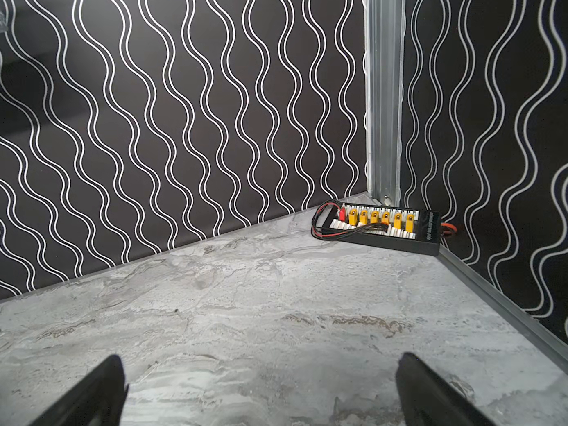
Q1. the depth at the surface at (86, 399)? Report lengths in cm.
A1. about 7.0 cm

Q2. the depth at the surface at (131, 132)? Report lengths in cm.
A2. about 39.4 cm

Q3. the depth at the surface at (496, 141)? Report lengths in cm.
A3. about 28.7 cm

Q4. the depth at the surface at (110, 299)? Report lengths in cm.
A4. about 34.0 cm

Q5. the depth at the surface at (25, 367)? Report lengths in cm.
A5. about 27.5 cm

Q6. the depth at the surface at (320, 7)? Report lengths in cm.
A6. about 39.1 cm

